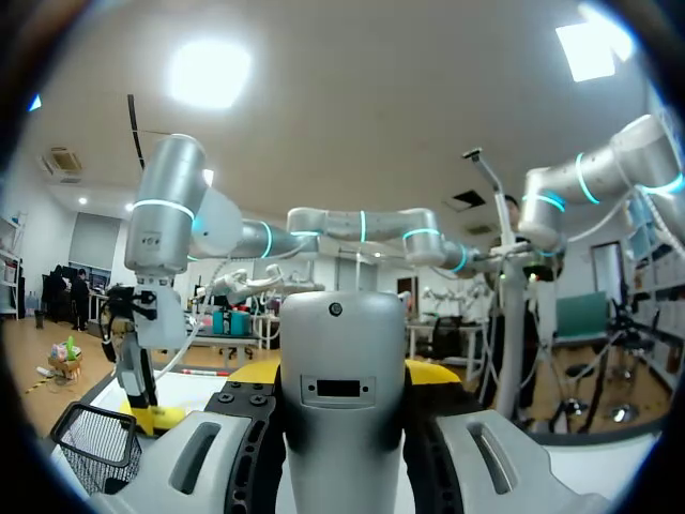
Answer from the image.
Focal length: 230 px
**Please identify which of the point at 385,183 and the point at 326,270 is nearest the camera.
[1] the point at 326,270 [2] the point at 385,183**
2

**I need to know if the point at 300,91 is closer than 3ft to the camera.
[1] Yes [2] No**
2

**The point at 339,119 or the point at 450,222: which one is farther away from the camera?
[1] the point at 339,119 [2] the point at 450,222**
2

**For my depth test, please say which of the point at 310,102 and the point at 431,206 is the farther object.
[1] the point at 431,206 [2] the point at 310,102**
1

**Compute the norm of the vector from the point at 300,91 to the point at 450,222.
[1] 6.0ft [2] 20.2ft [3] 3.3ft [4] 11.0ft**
4

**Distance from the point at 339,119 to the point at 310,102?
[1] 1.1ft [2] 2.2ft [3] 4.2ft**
1

